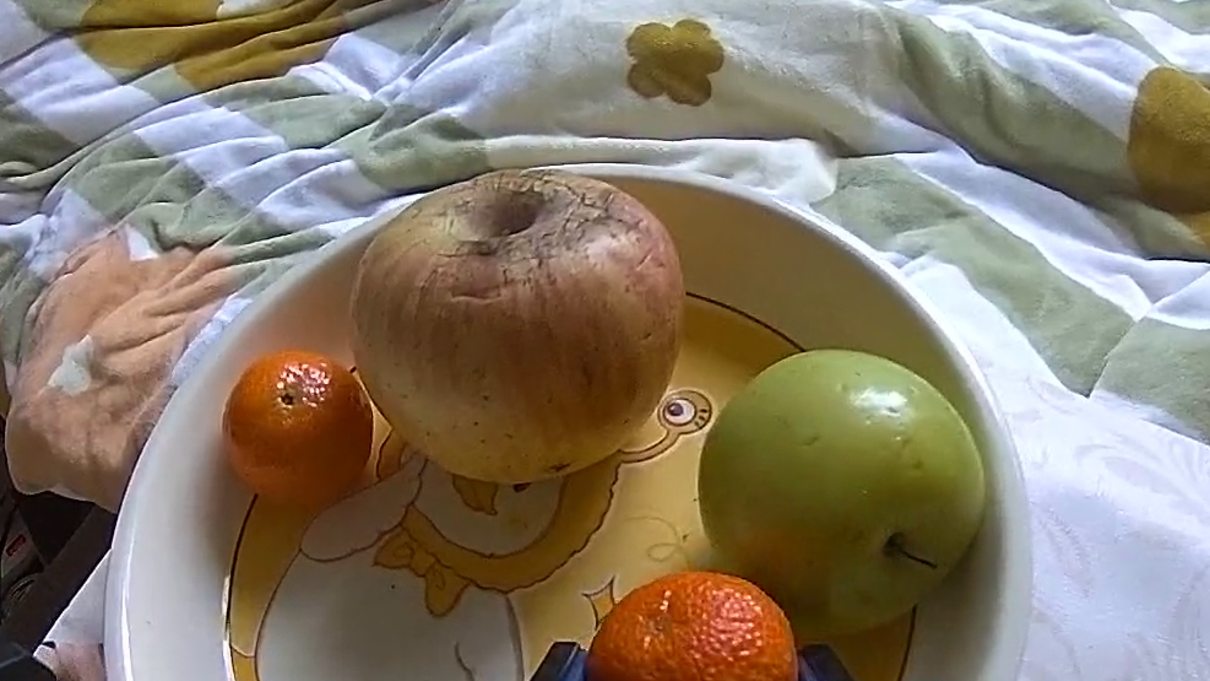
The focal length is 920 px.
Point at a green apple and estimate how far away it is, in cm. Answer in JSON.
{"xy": [839, 466], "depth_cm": 15.7}
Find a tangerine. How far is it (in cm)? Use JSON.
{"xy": [695, 655], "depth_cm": 12.5}
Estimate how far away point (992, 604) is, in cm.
15.8
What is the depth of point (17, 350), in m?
0.563
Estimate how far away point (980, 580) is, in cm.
16.3
